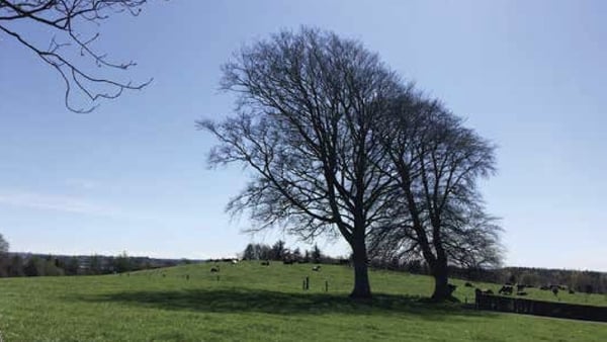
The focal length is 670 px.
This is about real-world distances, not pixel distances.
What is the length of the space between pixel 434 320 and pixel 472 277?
1748 centimetres

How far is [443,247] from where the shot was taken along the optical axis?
46281 mm

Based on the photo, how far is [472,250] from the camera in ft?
147

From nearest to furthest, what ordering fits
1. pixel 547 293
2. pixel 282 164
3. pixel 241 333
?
pixel 241 333 < pixel 282 164 < pixel 547 293

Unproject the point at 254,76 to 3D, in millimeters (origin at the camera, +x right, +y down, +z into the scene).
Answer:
(-3057, -5894, 41656)

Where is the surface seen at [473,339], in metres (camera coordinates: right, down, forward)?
(5.64, 5.57, 22.12)

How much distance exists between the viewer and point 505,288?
204ft

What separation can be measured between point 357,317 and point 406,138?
717 inches

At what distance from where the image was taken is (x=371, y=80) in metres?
41.6

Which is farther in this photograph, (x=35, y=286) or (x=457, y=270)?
(x=457, y=270)

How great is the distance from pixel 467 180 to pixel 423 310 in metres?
13.0

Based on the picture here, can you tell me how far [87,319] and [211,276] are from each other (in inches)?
1856

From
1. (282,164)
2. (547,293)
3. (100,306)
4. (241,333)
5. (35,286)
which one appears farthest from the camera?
(547,293)

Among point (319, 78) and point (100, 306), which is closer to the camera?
point (100, 306)

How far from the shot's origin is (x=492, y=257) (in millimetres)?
44094

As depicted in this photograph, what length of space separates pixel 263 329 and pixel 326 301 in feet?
61.7

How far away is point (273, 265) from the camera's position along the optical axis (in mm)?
77250

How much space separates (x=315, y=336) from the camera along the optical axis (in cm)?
1816

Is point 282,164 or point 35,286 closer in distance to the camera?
point 35,286

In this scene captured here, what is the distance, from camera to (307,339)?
55.8 ft

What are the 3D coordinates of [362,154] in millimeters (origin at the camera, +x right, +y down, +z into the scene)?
(3696, -1042, 41750)

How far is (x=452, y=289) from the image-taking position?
4950 centimetres

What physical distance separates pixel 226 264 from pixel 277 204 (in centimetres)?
3912
